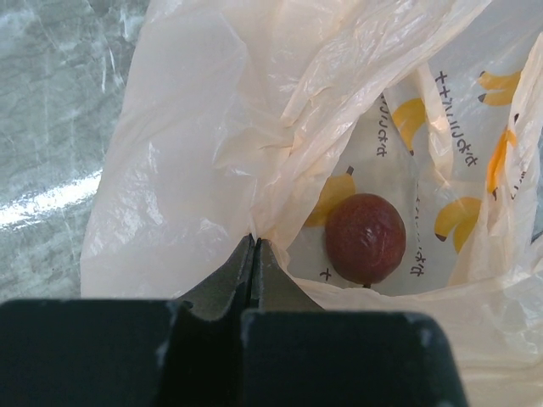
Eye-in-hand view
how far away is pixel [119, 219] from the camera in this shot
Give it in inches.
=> 7.4
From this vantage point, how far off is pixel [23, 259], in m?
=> 0.208
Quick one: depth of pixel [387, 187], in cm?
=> 24.4
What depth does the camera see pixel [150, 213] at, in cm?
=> 18.8
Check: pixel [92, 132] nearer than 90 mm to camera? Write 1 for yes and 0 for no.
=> 0
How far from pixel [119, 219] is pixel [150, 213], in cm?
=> 1.8
